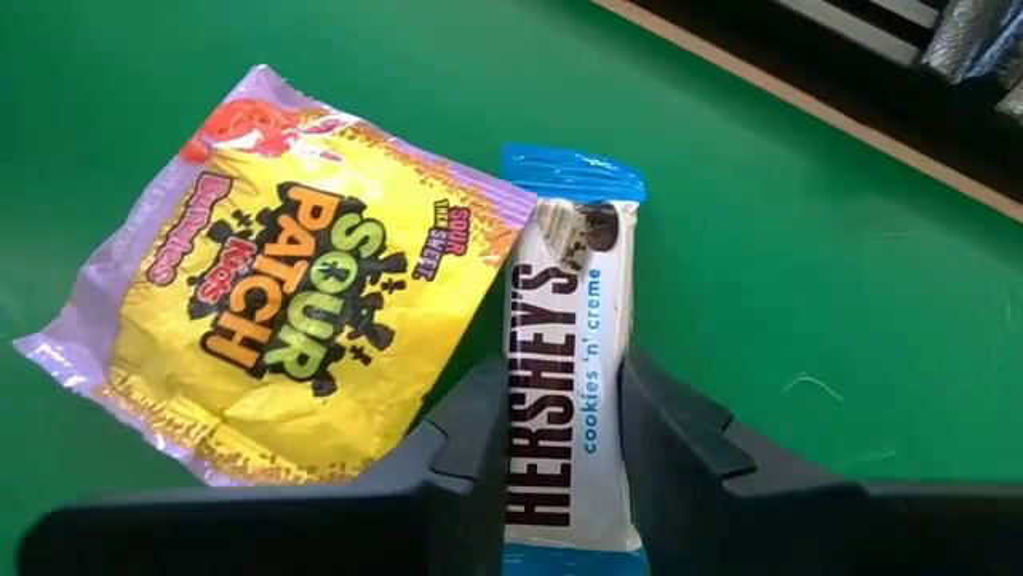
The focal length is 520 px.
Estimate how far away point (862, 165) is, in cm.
11.4
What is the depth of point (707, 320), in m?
0.106
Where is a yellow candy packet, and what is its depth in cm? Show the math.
Position in the image: (258, 328)
Endpoints: (166, 452), (383, 132)
Apparent span = √((383 − 166)² + (452 − 132)²) = 387 px
Real span ≈ 6.3 cm
Depth = focal length × real span / apparent span = 520 × 6.3 / 387 = 8.5 cm
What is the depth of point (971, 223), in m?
0.113
